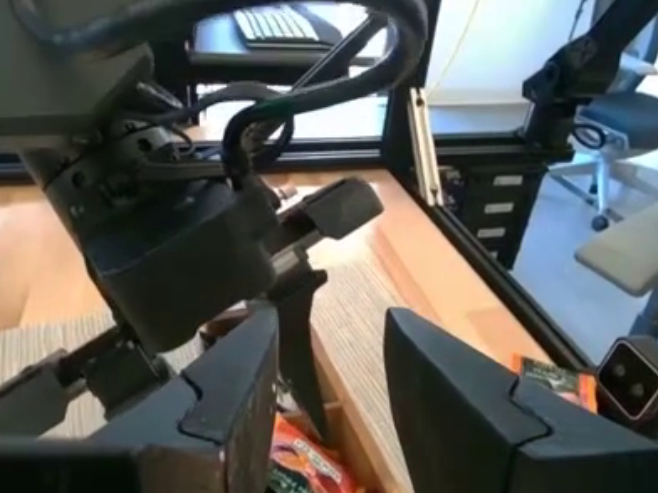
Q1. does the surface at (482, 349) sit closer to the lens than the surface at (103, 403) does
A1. no

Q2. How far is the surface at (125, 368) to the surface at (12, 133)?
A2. The distance is about 4.0 inches.

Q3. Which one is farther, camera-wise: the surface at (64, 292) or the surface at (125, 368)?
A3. The surface at (64, 292) is further away.

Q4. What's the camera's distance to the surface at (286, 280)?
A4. The depth is 9.3 inches.

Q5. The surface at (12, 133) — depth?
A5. Maybe 5.5 inches.

